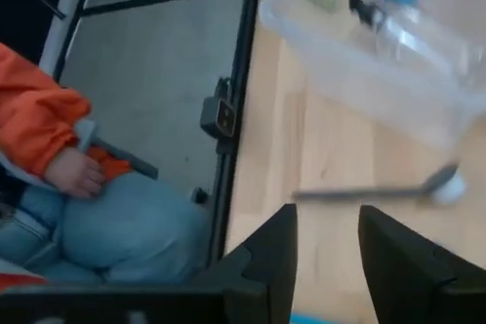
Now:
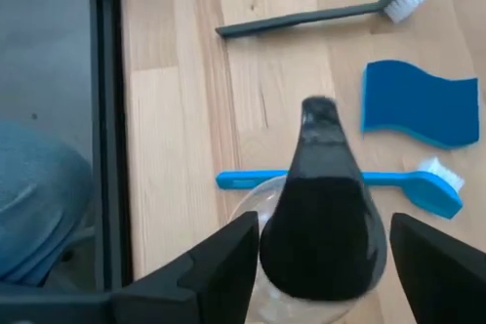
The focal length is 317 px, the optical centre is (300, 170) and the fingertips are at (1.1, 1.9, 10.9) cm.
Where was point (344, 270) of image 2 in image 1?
out of view
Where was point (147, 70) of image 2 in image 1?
[244, 214]
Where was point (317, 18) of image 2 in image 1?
[371, 193]
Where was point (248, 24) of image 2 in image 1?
[316, 191]
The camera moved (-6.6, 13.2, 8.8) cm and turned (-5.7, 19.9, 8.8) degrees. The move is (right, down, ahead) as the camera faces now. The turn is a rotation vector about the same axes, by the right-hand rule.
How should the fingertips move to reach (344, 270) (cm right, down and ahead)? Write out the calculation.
Same point in image 1: out of view, so can't triangulate
Estimated depth ≈ 9.0 cm
Right of the camera = (x - centre x) · depth / focal length = (344 - 300) · 9.0 / 317 = 1.2 cm
Down from the camera = (y - centre y) · depth / focal length = (270 - 170) · 9.0 / 317 = 2.8 cm
From the fingertips = (right, down, depth) - fingertips = (1.2, 2.8, 9.0) - (1.1, 1.9, 10.9) = (0.1, 0.9, -1.9) cm
Is that point where the fingertips would close? yes
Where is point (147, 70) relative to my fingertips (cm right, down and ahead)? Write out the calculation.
Same point in image 1: (244, 214)
Lens distortion: small
Corrected for the turn = (244, 214) rotated by (5.7, -19.9, -8.8) degrees = (126, 204)
Shift in y = 204 - 70 = 134 px
Pixels from centre = 204 - 170 = 34 px
Depth = (focal length · move down - pixels from centre · move ahead) / shift = (317 · 13.2 - 34 · 8.8) / 134 = (4184.4 - 299.2) / 134 = 3885.2 / 134 = 29.0 cm
Right of the camera = (x - centre x) · depth / focal length = (147 - 300) · 29.0 / 317 = -14.0 cm
Down from the camera = (y - centre y) · depth / focal length = (70 - 170) · 29.0 / 317 = -9.1 cm
From the fingertips = (right, down, depth) - fingertips = (-14.0, -9.1, 29.0) - (1.1, 1.9, 10.9) = (-15.1, -11.0, 18.1) cm
Is that point where the fingertips would close? no
